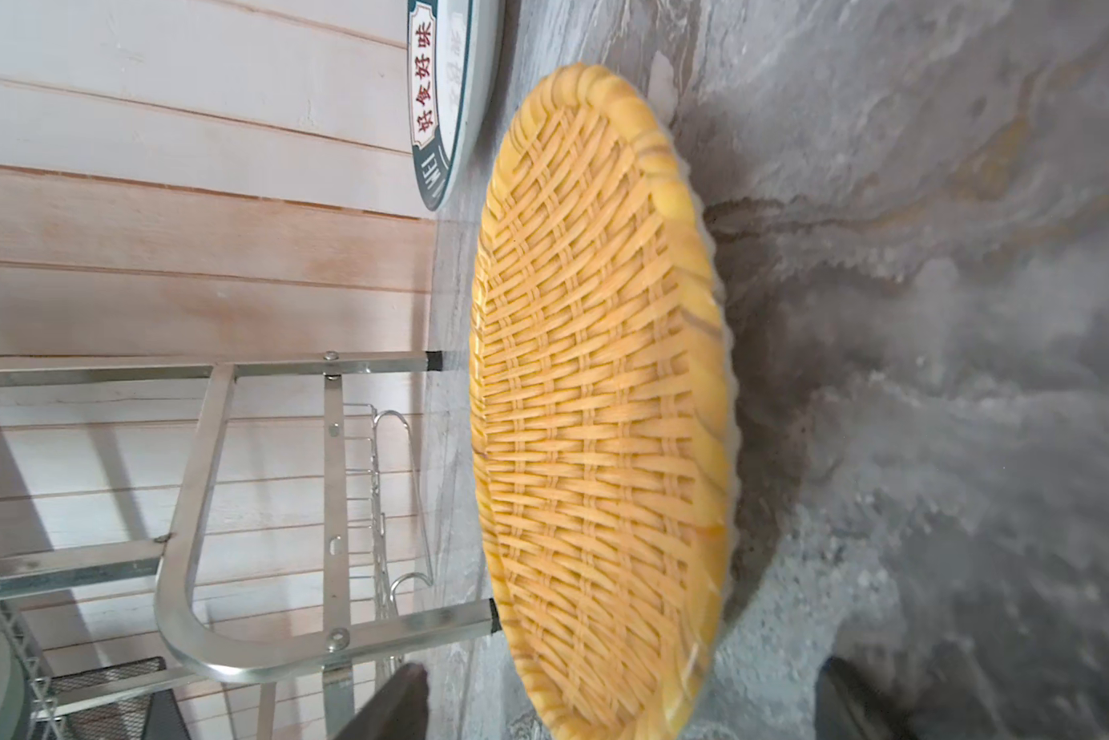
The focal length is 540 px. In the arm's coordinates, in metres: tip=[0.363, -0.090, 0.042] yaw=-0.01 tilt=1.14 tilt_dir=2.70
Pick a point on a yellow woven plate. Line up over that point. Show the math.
Yellow woven plate: at (602, 371)
Where the gripper would land: (693, 673)
Error right in the image ≈ -0.058 m
Error up in the image ≈ 0.050 m
Image right, in the arm's axes = (cos(yaw), sin(yaw)) = (cos(-0.01), sin(-0.01)) = (1.000, -0.010)
Image up, in the arm's axes = (-sin(yaw), cos(yaw)) = (0.010, 1.000)
Move = error right · image right + error up · image up = -0.058 · (1.000, -0.010) + 0.050 · (0.010, 1.000) = (-0.058, 0.051) m
Target = tip + move = (0.363, -0.090) + (-0.058, 0.051) = (0.305, -0.039) m
Length of the move = √((-0.058)² + 0.051²) = 0.077 m
Lined up already (within 0.02 m)? 0.077 ≥ 0.02, so no
